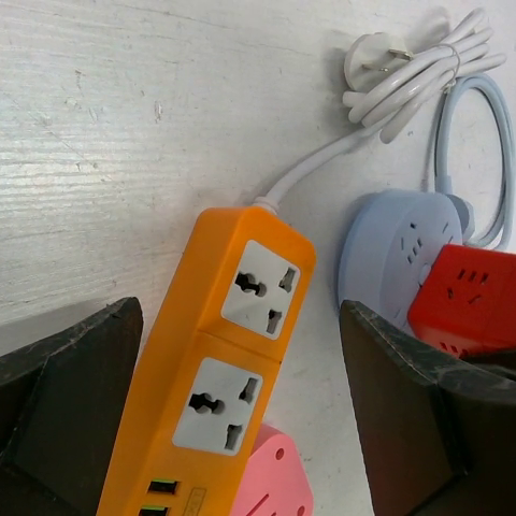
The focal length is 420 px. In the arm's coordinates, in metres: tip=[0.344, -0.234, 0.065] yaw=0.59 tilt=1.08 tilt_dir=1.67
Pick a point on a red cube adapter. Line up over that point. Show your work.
Red cube adapter: at (483, 301)
Going straight down, the gripper lands at: (213, 306)
Error right in the picture ≈ 0.146 m
Error up in the picture ≈ -0.004 m
Picture right, in the arm's axes = (cos(yaw), sin(yaw)) = (cos(0.59), sin(0.59)) = (0.831, 0.556)
Picture up, in the arm's axes = (-sin(yaw), cos(yaw)) = (-0.556, 0.831)
Move = error right × picture right + error up × picture up = 0.146 × (0.831, 0.556) + (-0.004) × (-0.556, 0.831) = (0.124, 0.078) m
Goal = tip + move = (0.344, -0.234) + (0.124, 0.078) = (0.468, -0.156) m
Distance to move = √(0.124² + 0.078²) = 0.146 m
Lined up to begin with (within 0.02 m)? 0.146 ≥ 0.02, so no
